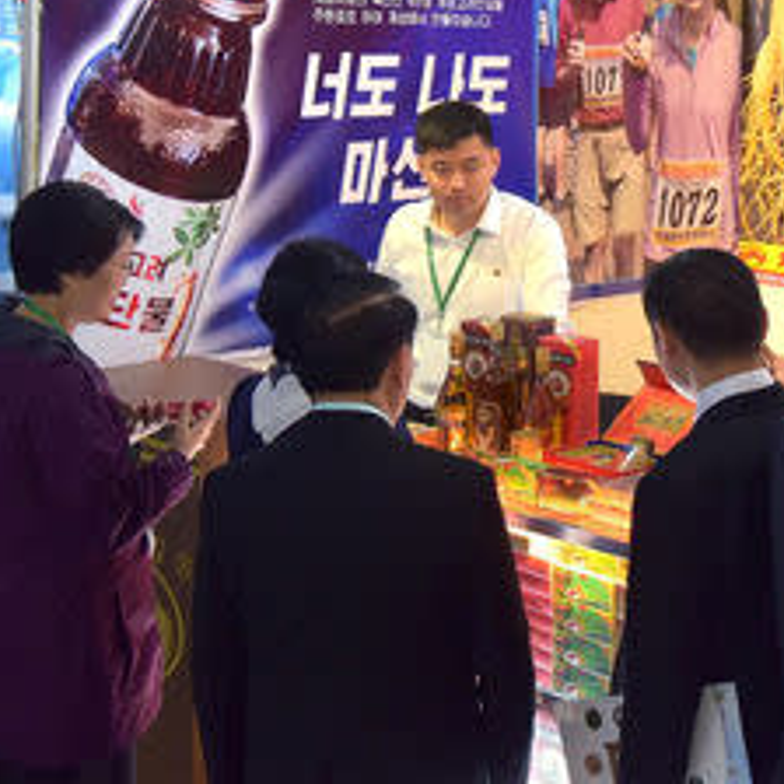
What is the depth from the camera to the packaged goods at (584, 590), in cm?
383.2
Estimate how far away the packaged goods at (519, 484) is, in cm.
391.6
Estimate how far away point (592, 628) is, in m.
3.86
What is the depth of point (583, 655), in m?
3.88
